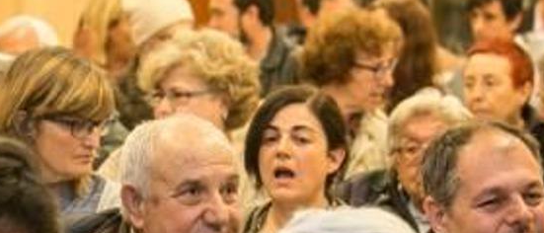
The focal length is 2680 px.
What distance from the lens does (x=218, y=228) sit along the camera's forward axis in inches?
195

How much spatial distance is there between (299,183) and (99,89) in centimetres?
54

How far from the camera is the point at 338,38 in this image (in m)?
8.16

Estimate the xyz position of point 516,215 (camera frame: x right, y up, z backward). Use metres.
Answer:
(0.43, -0.17, -4.65)

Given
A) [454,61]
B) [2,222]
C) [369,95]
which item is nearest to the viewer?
[2,222]

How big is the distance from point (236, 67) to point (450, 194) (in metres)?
2.57

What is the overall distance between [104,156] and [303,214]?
160 inches

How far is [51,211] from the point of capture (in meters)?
3.58

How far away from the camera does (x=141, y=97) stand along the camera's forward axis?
891cm

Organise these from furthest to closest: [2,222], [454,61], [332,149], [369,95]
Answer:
1. [454,61]
2. [369,95]
3. [332,149]
4. [2,222]

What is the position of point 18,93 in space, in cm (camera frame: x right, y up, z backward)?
(-58, 5, -612)

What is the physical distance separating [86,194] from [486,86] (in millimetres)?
2570

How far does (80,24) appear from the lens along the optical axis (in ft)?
34.0

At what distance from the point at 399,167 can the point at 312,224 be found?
10.7 feet

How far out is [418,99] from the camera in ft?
22.7

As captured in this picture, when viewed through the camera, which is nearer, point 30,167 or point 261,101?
point 30,167

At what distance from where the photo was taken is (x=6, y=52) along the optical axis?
30.5 ft

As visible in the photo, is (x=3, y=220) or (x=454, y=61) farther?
(x=454, y=61)

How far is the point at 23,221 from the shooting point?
11.6 ft

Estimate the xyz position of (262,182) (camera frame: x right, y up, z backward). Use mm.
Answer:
(-24, -158, -6456)

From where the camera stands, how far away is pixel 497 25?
12296 millimetres

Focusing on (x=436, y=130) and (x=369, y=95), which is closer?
(x=436, y=130)

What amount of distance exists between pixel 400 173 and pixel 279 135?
0.44m
